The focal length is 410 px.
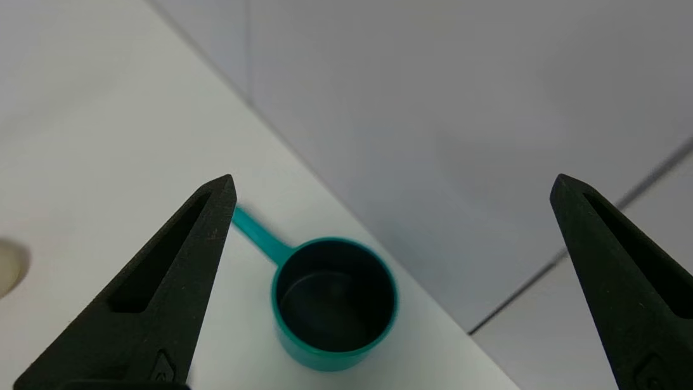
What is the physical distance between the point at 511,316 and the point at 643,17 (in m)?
0.268

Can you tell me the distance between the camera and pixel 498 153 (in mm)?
304

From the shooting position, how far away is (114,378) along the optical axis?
65 millimetres

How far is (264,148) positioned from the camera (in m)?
0.568

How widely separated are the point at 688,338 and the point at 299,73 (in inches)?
16.82

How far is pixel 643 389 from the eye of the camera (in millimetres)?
79

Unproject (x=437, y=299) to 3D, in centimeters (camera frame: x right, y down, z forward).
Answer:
(10.1, 11.5, 45.2)

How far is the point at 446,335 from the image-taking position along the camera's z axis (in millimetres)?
445

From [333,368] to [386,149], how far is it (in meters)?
0.210

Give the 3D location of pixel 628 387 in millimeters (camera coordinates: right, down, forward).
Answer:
(60, 41, 84)

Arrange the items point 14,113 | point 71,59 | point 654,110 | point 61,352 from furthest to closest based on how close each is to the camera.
point 71,59 → point 14,113 → point 654,110 → point 61,352

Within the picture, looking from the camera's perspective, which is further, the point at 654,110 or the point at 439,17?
the point at 439,17

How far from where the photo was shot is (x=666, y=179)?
0.227 meters

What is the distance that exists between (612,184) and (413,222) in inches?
7.83

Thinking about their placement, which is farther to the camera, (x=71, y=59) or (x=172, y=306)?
(x=71, y=59)

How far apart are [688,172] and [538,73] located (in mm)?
99

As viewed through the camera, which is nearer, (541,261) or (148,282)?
(148,282)

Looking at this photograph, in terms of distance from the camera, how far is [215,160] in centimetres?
53.1

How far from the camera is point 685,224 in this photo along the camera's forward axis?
0.756 feet

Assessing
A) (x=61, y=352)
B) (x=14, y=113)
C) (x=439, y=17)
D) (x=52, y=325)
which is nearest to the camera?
(x=61, y=352)

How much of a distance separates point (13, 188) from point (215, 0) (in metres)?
0.308

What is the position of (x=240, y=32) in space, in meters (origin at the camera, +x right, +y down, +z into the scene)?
(-0.128, -0.196, 0.507)

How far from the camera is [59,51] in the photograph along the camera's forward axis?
1.935ft
